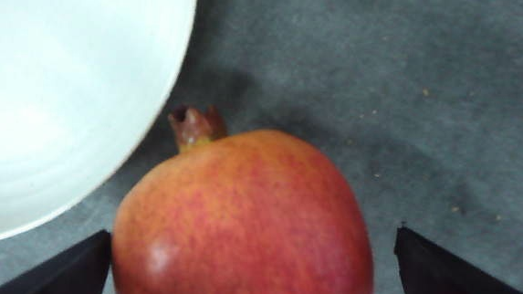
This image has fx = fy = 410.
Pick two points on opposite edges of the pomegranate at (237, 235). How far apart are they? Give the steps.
True size ≈ 6.6 cm
Edges: (113, 235), (366, 235)
Size in pixels = 366 - 113 = 253 px
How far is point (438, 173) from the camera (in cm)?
15.7
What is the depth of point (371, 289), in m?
0.110
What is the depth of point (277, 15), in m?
0.156
